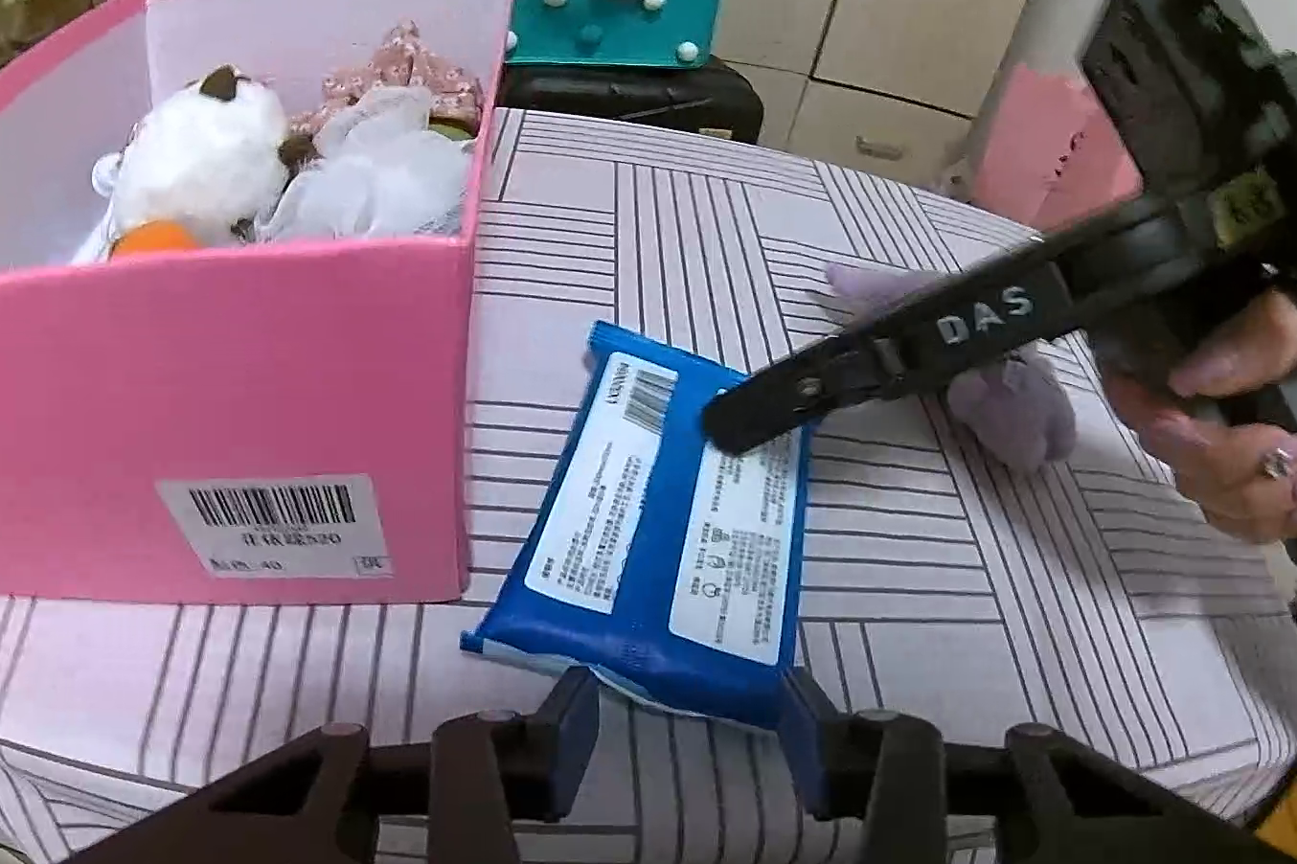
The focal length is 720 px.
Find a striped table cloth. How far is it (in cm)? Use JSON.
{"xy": [962, 596], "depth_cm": 21.7}
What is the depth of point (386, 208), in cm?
21.8
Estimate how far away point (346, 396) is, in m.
0.113
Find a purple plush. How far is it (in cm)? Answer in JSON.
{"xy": [1019, 396], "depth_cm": 24.6}
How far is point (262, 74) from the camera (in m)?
0.260
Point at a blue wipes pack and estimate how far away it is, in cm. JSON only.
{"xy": [656, 520], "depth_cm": 18.9}
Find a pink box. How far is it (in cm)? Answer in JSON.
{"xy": [194, 385], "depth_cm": 10.1}
